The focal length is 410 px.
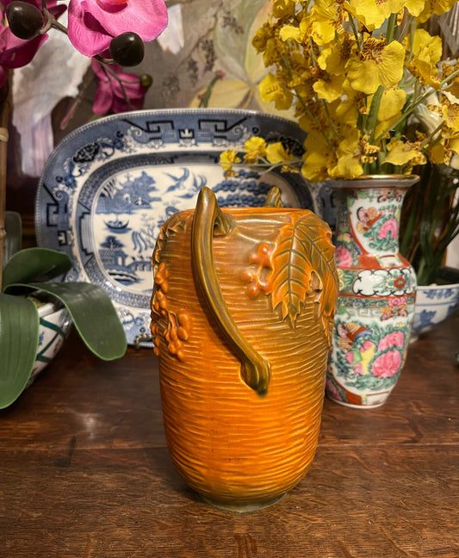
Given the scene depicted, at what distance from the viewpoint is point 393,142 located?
469 mm

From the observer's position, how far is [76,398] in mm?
544

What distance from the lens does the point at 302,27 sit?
400mm

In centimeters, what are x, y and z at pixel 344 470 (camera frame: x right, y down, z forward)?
(12, 19, 41)

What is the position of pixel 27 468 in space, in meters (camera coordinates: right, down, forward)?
(-0.20, 0.19, 0.41)

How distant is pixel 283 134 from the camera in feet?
2.18

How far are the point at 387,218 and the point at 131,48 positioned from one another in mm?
331

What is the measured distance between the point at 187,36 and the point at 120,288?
455 mm

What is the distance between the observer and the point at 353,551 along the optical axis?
317 millimetres

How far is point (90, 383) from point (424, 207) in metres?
0.58

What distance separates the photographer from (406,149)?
0.47 metres

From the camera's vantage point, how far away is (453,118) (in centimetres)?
42

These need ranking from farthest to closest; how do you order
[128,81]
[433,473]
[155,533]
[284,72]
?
[128,81] → [284,72] → [433,473] → [155,533]

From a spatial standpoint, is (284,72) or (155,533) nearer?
(155,533)

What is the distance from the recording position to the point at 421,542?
1.07ft

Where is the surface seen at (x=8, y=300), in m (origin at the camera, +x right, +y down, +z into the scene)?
(-0.26, 0.02, 0.48)

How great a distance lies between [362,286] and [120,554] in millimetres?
358

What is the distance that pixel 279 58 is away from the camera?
0.49 meters

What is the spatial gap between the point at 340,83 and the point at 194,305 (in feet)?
0.97

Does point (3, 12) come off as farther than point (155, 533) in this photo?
Yes

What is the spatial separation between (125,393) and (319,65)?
1.50 feet

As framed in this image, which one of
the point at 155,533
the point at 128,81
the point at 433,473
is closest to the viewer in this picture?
the point at 155,533

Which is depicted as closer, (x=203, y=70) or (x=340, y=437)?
(x=340, y=437)
